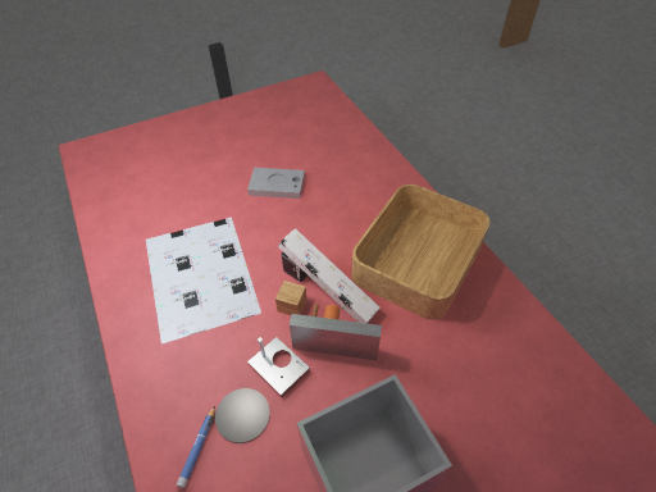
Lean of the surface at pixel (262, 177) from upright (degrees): 89
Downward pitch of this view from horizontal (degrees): 51
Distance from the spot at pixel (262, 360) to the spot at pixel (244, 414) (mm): 104
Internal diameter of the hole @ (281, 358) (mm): 38
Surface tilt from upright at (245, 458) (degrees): 90
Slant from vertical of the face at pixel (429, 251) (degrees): 90
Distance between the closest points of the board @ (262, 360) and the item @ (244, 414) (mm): 21
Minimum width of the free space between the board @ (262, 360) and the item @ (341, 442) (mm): 99
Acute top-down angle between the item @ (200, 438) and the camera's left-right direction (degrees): 75
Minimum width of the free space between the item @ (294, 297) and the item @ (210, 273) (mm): 34
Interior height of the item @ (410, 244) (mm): 73
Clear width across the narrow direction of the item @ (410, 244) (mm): 214
